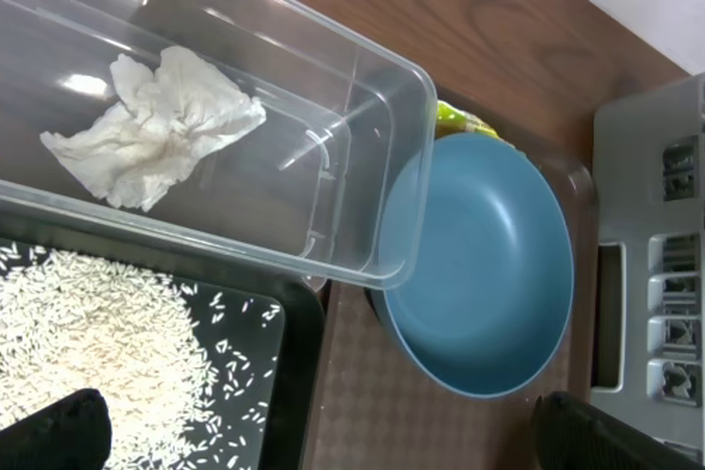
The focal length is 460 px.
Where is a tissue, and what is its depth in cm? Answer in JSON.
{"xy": [185, 113], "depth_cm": 27.2}
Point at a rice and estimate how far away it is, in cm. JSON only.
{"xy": [75, 324], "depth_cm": 25.9}
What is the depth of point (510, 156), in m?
0.376
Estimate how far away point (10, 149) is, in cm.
25.4
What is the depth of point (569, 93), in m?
0.502
